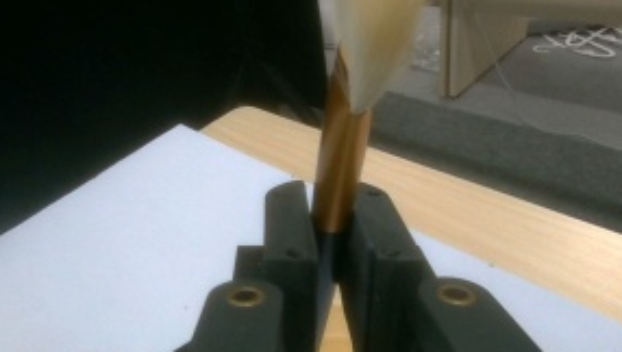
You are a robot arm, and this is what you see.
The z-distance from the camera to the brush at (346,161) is 87 millimetres.
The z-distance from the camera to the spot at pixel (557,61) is 2062 millimetres.
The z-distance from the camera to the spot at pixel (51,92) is 985 millimetres.
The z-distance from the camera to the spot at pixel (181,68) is 1268 millimetres.
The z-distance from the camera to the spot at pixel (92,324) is 354 millimetres.
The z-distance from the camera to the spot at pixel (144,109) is 1203 millimetres.
